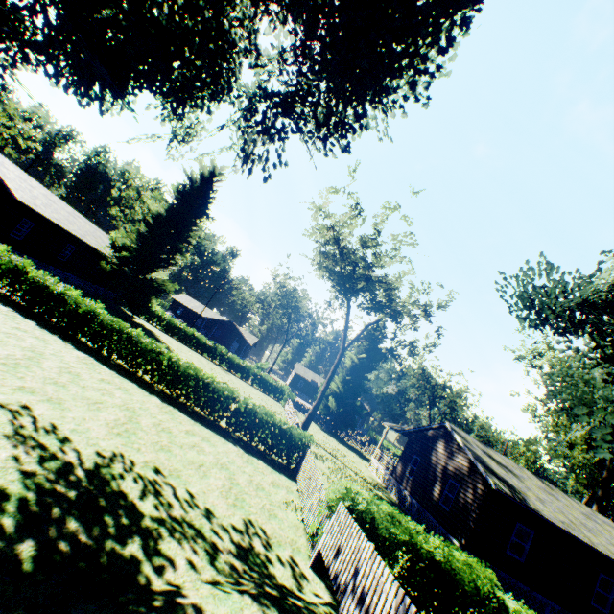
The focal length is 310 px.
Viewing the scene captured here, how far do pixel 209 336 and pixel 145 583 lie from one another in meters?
62.4

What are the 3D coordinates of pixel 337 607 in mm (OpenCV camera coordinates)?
(669, 6663, 6801)

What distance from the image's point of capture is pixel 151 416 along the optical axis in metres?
11.6

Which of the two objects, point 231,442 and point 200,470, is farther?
point 231,442

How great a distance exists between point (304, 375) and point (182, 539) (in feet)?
223

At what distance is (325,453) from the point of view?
2477 centimetres

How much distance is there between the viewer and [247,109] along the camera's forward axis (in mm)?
9664

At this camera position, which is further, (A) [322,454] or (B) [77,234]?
(B) [77,234]

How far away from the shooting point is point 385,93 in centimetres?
739

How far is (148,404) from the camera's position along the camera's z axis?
12641 millimetres

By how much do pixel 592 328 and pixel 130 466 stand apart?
69.7 ft

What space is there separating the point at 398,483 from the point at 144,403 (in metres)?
20.3

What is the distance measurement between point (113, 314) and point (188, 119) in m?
21.3

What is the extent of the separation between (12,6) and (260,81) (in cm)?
825

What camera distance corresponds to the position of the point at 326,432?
38.3 metres

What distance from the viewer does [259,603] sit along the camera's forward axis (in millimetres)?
5559

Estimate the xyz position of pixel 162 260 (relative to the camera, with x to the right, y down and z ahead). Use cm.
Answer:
(-1571, -506, 3341)

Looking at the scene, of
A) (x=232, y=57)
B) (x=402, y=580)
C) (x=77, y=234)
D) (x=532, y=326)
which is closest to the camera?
(x=402, y=580)

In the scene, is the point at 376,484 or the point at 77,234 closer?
the point at 376,484

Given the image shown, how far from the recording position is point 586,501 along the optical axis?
32844 mm

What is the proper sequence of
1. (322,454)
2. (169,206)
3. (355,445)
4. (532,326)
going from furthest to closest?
(355,445), (169,206), (322,454), (532,326)

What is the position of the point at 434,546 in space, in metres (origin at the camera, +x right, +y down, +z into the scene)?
(3.56, 6.71, 8.61)

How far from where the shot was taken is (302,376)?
72312 millimetres
